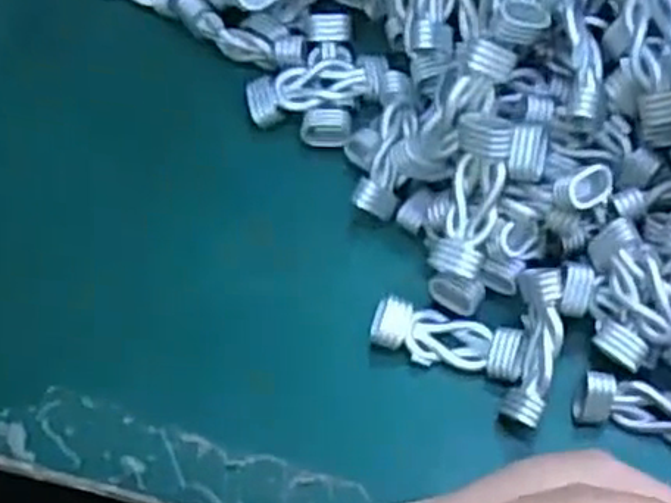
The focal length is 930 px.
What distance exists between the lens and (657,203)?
0.839 ft

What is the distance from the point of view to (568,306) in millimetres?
255

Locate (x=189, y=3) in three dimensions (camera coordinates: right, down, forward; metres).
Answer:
(-0.045, -0.078, 0.316)

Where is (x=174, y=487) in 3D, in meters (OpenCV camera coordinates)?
(-0.045, 0.068, 0.270)

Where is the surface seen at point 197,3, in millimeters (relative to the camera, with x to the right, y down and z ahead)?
(-42, -78, 315)

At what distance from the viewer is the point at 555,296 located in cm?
25.4

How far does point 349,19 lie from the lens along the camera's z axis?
31.1 cm

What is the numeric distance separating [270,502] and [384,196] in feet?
0.317

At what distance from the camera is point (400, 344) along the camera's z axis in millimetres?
270

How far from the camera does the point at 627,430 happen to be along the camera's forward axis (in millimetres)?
255

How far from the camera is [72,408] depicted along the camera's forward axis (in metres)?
0.284

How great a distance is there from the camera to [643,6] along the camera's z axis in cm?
25.2

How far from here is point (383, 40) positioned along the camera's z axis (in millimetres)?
315
